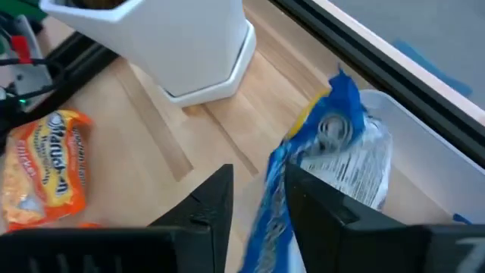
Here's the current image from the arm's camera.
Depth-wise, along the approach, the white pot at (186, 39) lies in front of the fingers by 9.6 cm.
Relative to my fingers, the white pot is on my left.
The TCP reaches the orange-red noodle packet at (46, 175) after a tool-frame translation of 21.7 cm left, 7.5 cm down and 13.4 cm forward.
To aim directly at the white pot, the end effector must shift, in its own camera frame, up.
